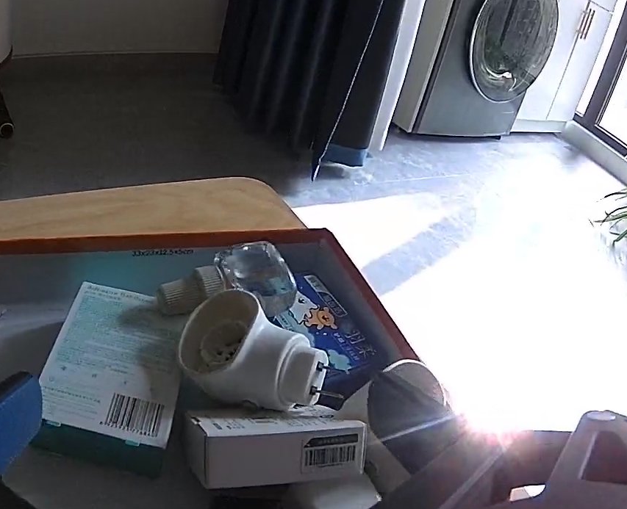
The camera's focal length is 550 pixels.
Question: Work out how far point (473,6) is from the camera's viewpoint. Use feet.
Answer: 5.0 feet

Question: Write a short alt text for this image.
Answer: Open box of small household items in a sunlit room, seen from a gripper's camera.

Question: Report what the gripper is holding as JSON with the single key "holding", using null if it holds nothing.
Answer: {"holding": null}

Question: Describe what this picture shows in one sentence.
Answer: An open box with a reddish-orange rim holds small cartons, a white plug-in device and a clear bottle with a white cap, in a sunlit room with a dark curtain and a front-loading washing machine in the background.

